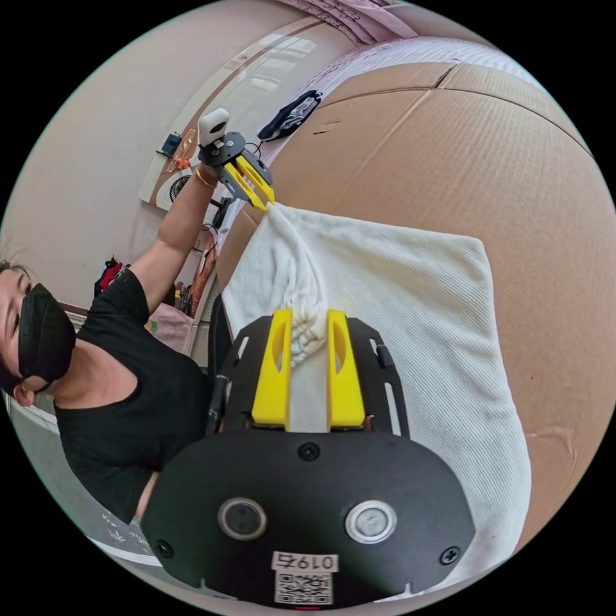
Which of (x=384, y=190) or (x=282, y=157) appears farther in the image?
(x=282, y=157)

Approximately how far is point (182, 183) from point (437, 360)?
1.59 metres

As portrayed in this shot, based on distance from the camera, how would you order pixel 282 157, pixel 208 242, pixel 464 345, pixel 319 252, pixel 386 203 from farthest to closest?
pixel 208 242 → pixel 282 157 → pixel 319 252 → pixel 386 203 → pixel 464 345

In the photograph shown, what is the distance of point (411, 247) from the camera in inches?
7.59

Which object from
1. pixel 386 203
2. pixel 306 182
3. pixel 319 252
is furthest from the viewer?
pixel 306 182

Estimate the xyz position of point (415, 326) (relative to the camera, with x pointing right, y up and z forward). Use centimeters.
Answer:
(13.0, -1.4, 19.3)

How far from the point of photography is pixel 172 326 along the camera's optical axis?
1.66m

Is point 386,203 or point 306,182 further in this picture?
point 306,182

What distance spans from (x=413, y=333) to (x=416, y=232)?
125 millimetres

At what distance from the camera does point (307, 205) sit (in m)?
0.42

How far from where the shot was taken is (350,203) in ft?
1.03

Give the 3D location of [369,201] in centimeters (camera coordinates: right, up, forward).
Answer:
(11.5, 20.8, 28.0)

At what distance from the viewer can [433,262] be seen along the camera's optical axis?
17.1 centimetres

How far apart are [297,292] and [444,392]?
26.2cm

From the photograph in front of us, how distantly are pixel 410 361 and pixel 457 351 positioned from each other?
0.182ft

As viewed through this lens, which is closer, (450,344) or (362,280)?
(450,344)

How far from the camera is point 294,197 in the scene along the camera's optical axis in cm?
47.2

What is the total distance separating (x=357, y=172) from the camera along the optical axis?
0.31m

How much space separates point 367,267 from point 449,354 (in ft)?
0.53

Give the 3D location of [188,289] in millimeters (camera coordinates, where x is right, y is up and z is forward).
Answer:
(-1534, 333, 2022)

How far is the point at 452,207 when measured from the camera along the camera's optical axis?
0.18m

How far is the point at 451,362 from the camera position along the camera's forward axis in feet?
0.50

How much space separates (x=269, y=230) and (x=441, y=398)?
506 mm
